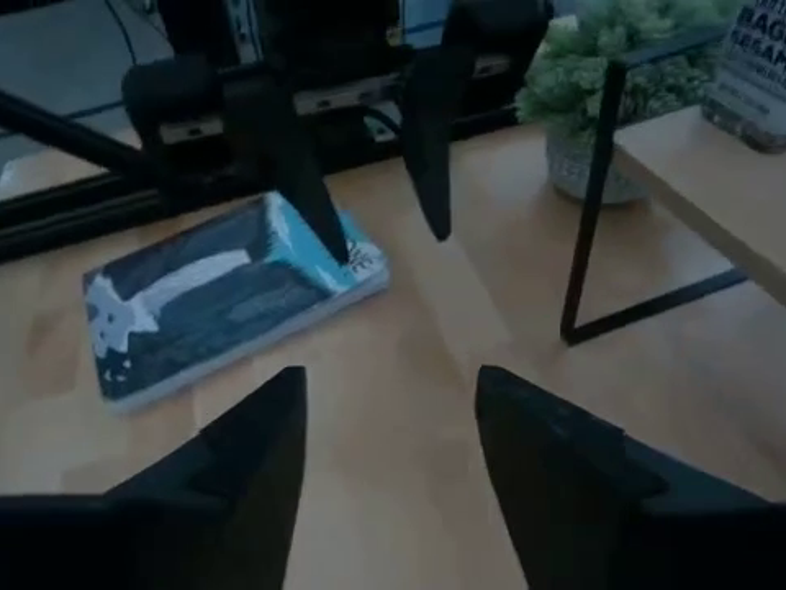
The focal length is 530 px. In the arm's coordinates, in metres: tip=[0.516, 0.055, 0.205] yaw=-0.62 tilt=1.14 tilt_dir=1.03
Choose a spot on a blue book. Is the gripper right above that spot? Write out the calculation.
Blue book: pixel (223, 295)
Where the gripper would land: below the picture
Gap right in the picture ≈ -0.130 m
Gap up in the picture ≈ 0.216 m
Picture right, in the arm's axes = (cos(yaw), sin(yaw)) = (cos(-0.62), sin(-0.62)) = (0.814, -0.581)
Picture up, in the arm's axes = (-sin(yaw), cos(yaw)) = (0.581, 0.814)
Move = gap right · picture right + gap up · picture up = -0.130 · (0.814, -0.581) + 0.216 · (0.581, 0.814) = (0.020, 0.251) m
New position = tip + move = (0.516, 0.055) + (0.020, 0.251) = (0.536, 0.306) m
Length of the move = √(0.020² + 0.251²) = 0.252 m
Lined up (within 0.02 m)? 0.252 ≥ 0.02, so no
